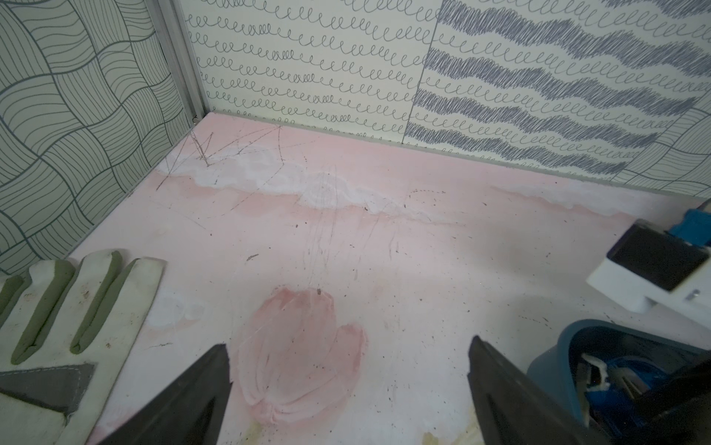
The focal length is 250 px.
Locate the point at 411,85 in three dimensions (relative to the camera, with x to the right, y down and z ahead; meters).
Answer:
(0.100, -0.201, 0.407)

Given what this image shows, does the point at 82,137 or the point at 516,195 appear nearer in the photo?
the point at 82,137

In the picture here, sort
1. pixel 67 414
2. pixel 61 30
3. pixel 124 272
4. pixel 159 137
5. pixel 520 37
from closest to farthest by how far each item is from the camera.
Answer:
pixel 67 414 → pixel 124 272 → pixel 61 30 → pixel 520 37 → pixel 159 137

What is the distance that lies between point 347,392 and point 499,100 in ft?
1.456

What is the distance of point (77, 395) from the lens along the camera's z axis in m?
0.181

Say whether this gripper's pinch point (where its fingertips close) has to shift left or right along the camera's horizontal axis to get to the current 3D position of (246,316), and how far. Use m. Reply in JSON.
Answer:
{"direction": "left", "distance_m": 0.097}

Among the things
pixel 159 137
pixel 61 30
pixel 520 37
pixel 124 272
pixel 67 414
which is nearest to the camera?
pixel 67 414

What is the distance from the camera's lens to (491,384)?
83mm

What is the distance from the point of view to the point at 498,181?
1.352ft

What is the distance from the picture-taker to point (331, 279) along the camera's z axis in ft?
0.880

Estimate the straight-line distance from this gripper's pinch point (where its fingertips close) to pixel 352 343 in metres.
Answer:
0.148

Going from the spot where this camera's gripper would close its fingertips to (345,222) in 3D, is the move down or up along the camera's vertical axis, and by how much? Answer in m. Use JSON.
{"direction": "up", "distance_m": 0.044}

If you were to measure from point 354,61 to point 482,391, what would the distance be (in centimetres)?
42.4

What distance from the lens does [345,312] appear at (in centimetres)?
24.8

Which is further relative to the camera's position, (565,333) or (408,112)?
(408,112)

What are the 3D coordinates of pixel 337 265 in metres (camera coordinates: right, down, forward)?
(-0.014, 0.051, 0.280)

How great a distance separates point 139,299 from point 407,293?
0.257m

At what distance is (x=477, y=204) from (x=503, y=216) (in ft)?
0.124

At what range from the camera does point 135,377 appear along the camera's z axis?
19.6cm

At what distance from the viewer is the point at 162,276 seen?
0.249 meters

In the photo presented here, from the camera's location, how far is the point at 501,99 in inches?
15.85

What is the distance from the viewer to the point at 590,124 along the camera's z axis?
41.1 centimetres

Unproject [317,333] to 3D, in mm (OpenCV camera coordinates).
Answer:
(-31, 102, 232)

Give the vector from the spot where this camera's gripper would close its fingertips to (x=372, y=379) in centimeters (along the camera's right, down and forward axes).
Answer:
(1.9, 8.0, 11.9)

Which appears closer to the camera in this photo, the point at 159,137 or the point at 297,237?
the point at 297,237

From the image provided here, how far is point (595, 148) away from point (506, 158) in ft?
0.462

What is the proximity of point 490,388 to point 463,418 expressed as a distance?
0.164 meters
